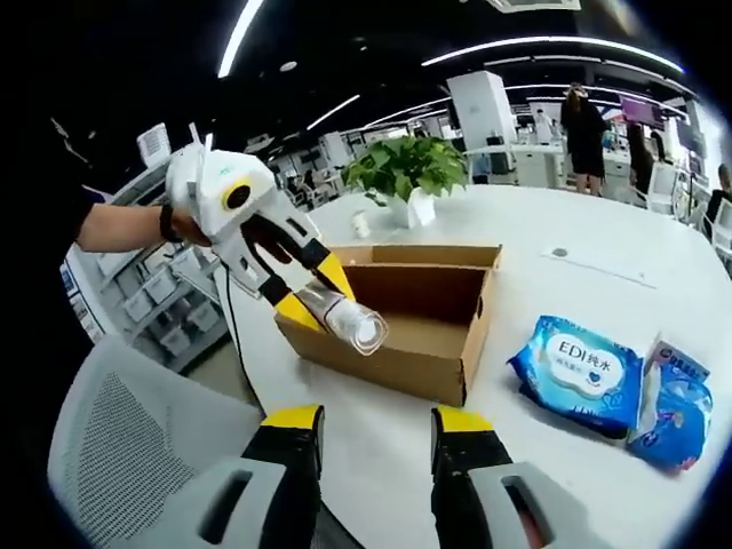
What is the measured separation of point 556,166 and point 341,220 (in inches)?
121.56

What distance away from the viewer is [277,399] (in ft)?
1.094

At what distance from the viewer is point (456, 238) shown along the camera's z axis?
23.72 inches

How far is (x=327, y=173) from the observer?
16.910 feet

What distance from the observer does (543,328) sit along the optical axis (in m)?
0.257

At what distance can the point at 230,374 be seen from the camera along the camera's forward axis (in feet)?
5.267

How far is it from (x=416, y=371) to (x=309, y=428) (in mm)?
176

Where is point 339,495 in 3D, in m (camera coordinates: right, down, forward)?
(-0.040, 0.218, 0.192)

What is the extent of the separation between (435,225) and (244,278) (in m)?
0.642

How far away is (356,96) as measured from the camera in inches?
156.97

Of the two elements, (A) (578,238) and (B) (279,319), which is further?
(A) (578,238)

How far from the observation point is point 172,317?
1912 mm

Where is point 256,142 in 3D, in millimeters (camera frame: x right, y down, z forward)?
(-2685, -3430, 4166)

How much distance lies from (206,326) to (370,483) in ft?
8.122

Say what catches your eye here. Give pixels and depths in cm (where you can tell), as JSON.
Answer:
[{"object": "potted plant", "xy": [406, 172], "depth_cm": 61.3}, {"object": "bottle", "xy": [348, 320], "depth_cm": 17.4}, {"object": "box", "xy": [400, 343]}]

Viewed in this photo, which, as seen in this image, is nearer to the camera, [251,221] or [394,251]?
[251,221]

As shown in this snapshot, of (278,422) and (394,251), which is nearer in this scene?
(278,422)

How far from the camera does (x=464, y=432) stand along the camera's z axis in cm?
7.3
